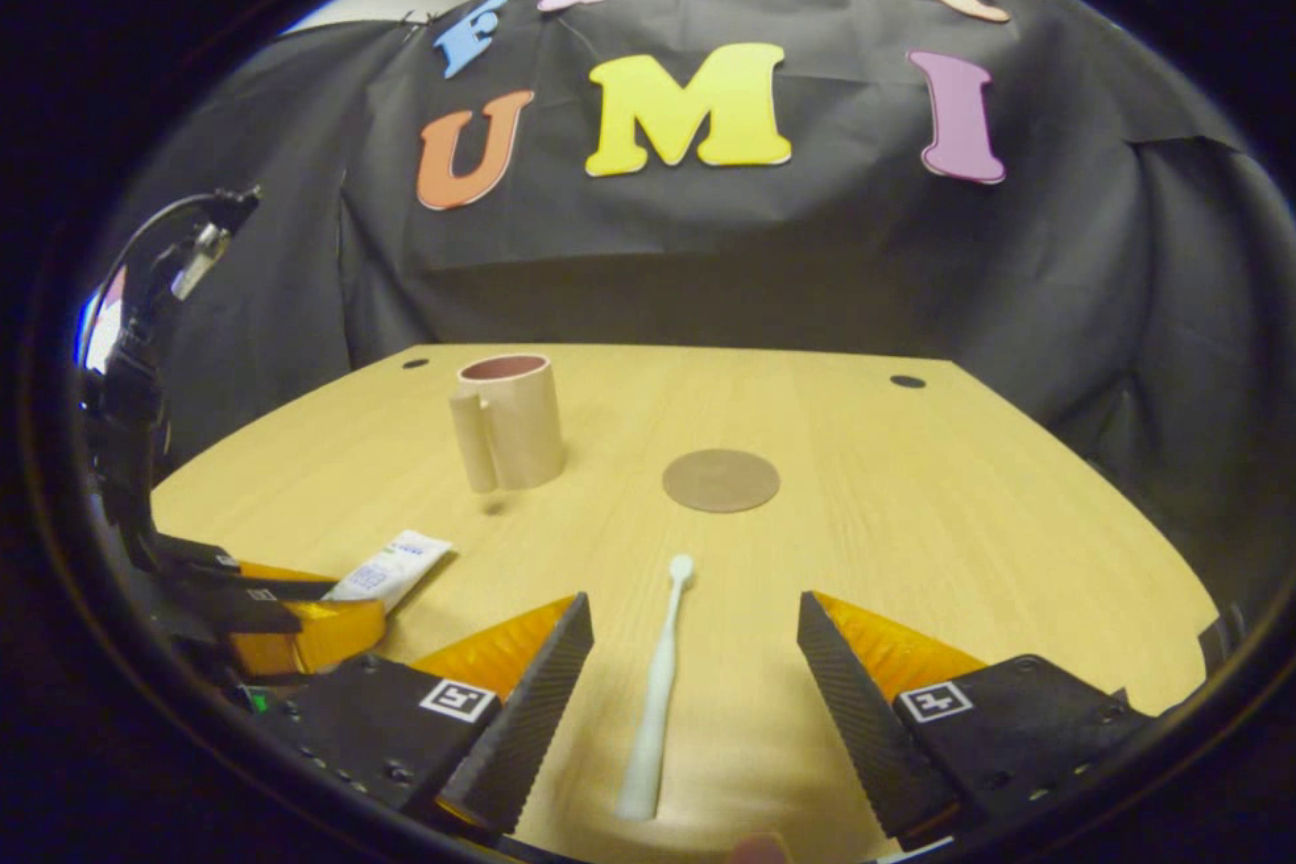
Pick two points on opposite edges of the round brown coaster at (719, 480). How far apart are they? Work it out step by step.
Actual size ≈ 8.6 cm
Opposite edges: (663, 480), (779, 480)
Apparent size = 779 - 663 = 116 px
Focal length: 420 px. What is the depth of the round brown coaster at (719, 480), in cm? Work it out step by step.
Depth = focal length * actual size / apparent size = 420 * 8.6 / 116 = 31.1 cm
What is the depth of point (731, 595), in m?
0.201
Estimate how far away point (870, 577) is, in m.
0.207
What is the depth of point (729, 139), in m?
0.559
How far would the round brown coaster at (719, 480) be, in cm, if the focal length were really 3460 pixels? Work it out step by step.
Depth = focal length * actual size / apparent size = 3460 * 8.6 / 116 = 256.5 cm
